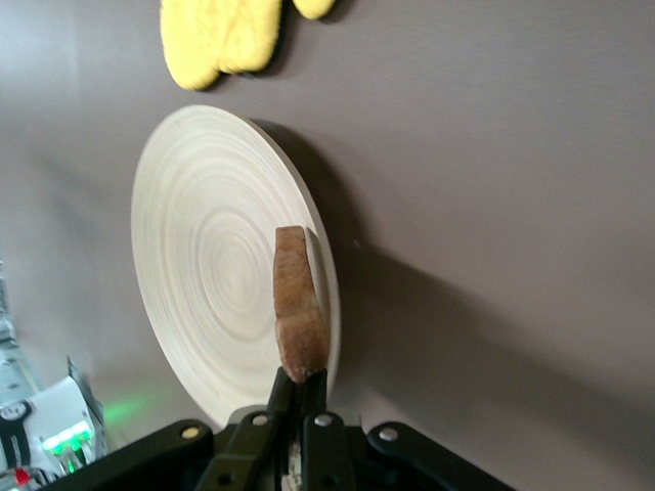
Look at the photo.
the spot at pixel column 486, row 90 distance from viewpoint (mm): 212
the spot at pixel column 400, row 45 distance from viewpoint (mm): 240
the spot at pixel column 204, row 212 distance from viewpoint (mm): 382
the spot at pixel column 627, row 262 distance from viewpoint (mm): 185
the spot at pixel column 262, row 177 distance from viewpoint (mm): 301
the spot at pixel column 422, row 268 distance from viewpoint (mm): 257
